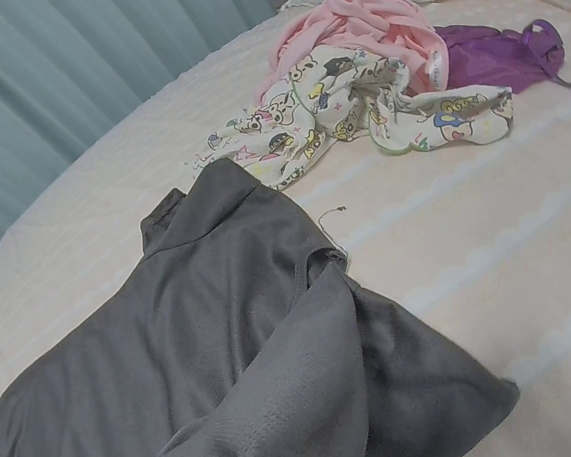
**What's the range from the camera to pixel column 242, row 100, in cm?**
Maybe 57 centimeters.

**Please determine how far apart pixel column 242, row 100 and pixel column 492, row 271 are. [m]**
Estimated: 0.51 meters.

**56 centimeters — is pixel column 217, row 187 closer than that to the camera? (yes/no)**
yes

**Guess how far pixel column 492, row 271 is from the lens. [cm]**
Estimated at 19 centimeters.

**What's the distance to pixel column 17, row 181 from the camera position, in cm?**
About 125 centimeters.

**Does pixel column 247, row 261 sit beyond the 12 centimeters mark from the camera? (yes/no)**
yes

